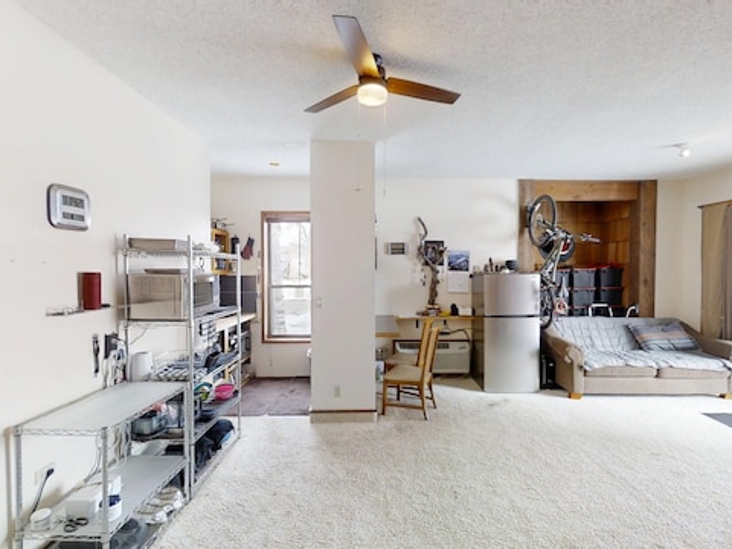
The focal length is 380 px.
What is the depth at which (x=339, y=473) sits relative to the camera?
9.05 ft

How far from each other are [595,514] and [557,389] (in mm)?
2486

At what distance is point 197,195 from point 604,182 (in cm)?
519

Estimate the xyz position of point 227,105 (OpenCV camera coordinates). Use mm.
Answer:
(-1020, -1255, 2878)

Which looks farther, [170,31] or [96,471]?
[96,471]

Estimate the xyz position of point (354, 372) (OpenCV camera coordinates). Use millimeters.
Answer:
(-101, 934, 3620)

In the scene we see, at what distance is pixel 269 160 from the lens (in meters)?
4.28

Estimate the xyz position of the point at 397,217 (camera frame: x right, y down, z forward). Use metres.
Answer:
(0.45, -0.80, 5.29)

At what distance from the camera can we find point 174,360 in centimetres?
309

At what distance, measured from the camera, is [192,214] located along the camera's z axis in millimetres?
3525

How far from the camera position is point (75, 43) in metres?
2.11

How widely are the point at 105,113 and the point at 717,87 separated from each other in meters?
3.97

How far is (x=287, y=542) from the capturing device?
2.10 meters

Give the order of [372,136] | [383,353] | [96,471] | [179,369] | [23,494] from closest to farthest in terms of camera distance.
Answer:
1. [23,494]
2. [96,471]
3. [179,369]
4. [372,136]
5. [383,353]

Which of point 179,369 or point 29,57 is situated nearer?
point 29,57

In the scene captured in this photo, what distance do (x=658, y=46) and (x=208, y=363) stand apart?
3622mm

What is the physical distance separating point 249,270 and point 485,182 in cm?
350

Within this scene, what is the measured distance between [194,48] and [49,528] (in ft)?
8.10

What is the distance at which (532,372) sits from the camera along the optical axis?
14.6 ft

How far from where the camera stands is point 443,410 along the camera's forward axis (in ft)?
12.7

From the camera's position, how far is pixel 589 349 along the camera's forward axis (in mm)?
4622

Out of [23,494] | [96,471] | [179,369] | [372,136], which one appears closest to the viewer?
[23,494]

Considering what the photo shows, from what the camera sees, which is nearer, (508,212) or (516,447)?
(516,447)
